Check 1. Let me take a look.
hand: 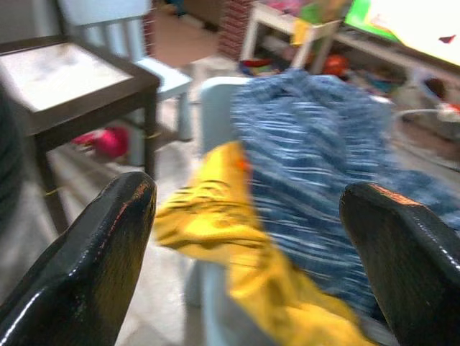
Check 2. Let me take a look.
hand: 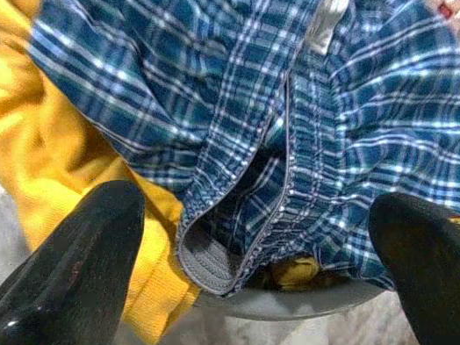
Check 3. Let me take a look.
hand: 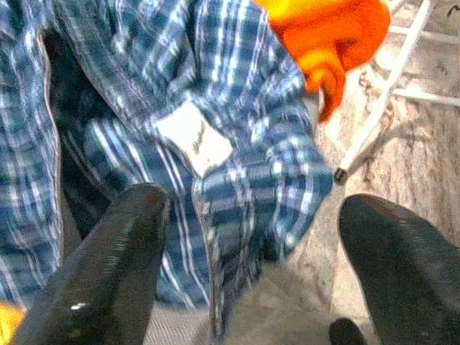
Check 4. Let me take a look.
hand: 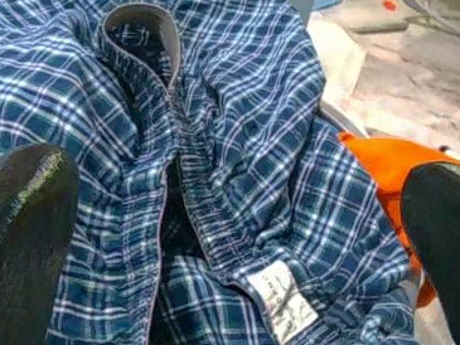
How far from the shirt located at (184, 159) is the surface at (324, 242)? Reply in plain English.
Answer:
Roughly 9.3 centimeters in a straight line.
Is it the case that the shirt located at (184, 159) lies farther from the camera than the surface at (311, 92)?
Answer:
no
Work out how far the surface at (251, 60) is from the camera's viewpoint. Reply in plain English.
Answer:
Roughly 40.1 centimeters.
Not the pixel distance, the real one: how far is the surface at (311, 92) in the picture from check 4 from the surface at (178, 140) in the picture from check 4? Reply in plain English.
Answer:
Somewhere around 11.3 centimeters.
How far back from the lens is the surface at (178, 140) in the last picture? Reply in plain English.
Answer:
I'd say 28.3 centimeters.
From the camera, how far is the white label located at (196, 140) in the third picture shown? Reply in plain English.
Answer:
Roughly 18.3 centimeters from the viewpoint.
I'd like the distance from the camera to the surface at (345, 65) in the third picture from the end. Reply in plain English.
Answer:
It's about 18.9 centimeters away.
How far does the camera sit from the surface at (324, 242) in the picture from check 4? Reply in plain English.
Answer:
29.9 centimeters or so.
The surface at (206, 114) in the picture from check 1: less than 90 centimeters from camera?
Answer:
yes
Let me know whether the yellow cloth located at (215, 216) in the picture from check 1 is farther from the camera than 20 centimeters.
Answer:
yes
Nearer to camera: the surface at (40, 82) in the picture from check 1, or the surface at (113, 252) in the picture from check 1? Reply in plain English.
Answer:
The nearer one is the surface at (113, 252) in the picture from check 1.
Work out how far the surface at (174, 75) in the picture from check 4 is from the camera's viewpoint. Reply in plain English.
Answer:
29.3 centimeters or so.
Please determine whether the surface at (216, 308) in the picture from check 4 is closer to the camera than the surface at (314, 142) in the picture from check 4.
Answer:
yes
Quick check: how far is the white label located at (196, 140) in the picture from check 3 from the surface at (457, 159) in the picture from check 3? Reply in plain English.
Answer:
Looks like 97.5 centimeters.
